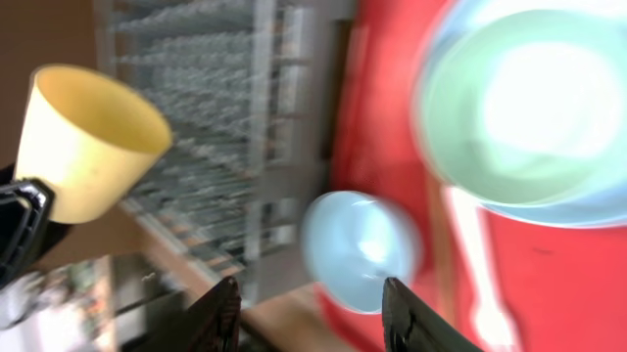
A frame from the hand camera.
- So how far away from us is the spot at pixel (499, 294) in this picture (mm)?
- I'd estimate 258 millimetres.
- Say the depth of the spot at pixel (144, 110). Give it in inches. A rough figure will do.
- Roughly 8 inches from the viewpoint.
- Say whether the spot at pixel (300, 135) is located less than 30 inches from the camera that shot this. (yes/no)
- yes
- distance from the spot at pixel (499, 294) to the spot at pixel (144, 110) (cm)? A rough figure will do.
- That's roughly 31 centimetres.
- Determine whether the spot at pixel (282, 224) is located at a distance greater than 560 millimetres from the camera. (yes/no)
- no
